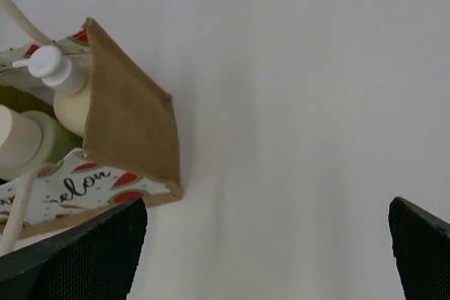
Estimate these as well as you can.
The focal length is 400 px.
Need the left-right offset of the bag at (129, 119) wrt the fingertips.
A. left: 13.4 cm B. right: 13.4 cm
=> A.
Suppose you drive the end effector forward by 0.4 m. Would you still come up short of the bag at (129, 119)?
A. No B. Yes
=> A.
